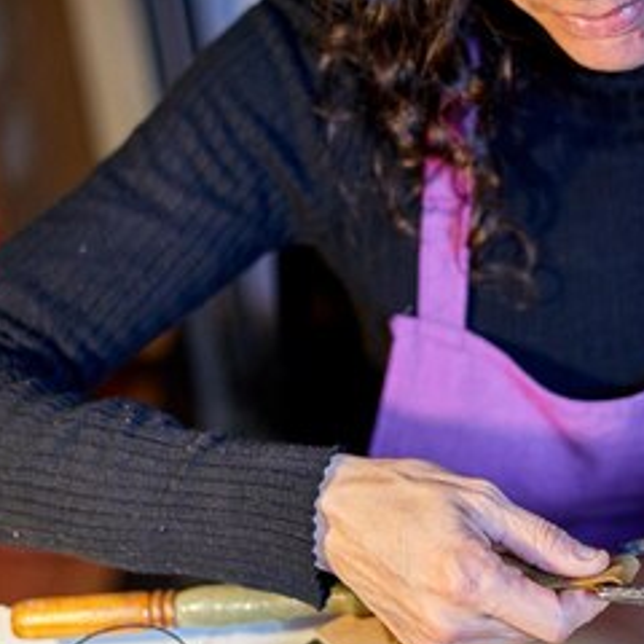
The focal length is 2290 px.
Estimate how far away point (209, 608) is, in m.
1.508
